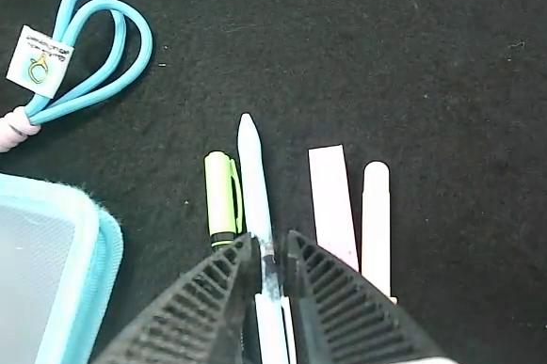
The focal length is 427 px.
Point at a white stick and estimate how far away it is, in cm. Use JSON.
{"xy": [375, 220], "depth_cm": 19.5}
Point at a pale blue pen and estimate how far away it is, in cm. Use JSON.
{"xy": [255, 172], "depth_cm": 20.0}
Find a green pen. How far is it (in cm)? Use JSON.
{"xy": [222, 197], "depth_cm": 19.9}
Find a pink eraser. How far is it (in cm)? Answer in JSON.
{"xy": [332, 202], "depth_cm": 19.6}
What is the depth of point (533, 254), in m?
0.19
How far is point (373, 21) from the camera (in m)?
0.23
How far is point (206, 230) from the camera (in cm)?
20.7
